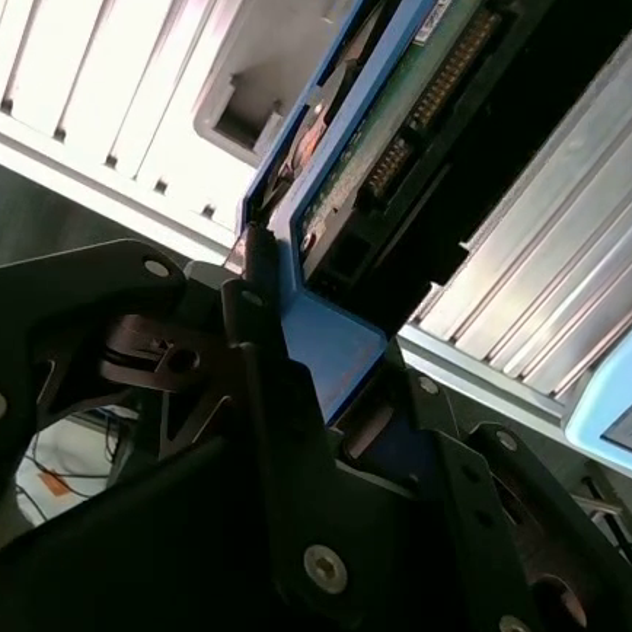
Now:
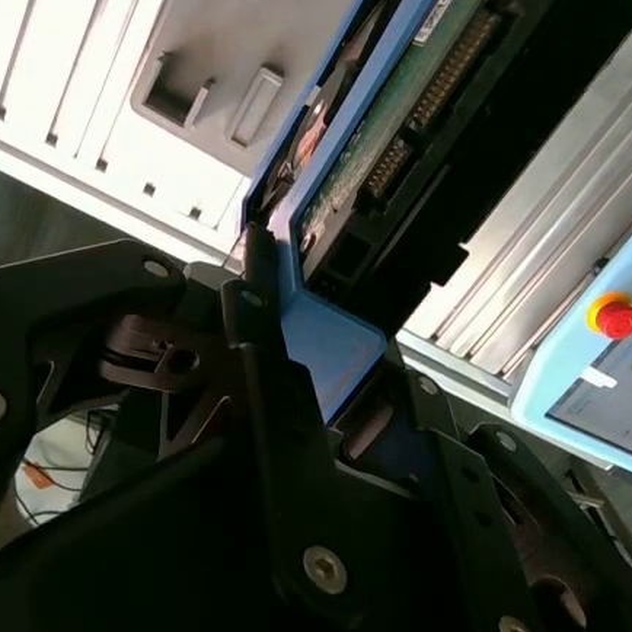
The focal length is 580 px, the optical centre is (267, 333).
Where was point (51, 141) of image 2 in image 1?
[111, 164]
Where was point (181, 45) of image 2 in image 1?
[249, 67]
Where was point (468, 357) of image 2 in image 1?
[520, 378]
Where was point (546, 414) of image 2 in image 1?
[602, 436]
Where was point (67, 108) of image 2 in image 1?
[128, 131]
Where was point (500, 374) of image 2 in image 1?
[551, 395]
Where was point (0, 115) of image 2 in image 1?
[60, 138]
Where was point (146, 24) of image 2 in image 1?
[213, 46]
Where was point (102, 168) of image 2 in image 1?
[161, 189]
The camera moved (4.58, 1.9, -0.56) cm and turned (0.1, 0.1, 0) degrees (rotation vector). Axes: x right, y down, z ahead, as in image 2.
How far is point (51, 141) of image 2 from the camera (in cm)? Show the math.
Same point in image 1: (111, 164)
Lens distortion: small
Corrected for the turn = (111, 164) rotated by (-0.1, -0.1, 0) degrees = (110, 165)
Disparity in x = 110 − 51 = 59 px
Pixels from centre = 110 − 267 = -157 px
Depth = (focal length × move right − pixels from centre × move ahead) ÷ disparity = (580 × 4.58 − (-157) × (-0.56)) ÷ 59 = (2656.4 − 87.92) ÷ 59 = 2568.48 ÷ 59 = 43.5 cm
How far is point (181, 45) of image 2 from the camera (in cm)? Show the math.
Same point in image 1: (249, 67)
Lens distortion: small
Corrected for the turn = (249, 67) rotated by (-0.1, -0.1, 0) degrees = (248, 68)
Disparity in x = 248 − 181 = 67 px
Pixels from centre = 248 − 267 = -19 px
Depth = (focal length × move right − pixels from centre × move ahead) ÷ disparity = (580 × 4.58 − (-19) × (-0.56)) ÷ 67 = (2656.4 − 10.64) ÷ 67 = 2645.76 ÷ 67 = 39.5 cm
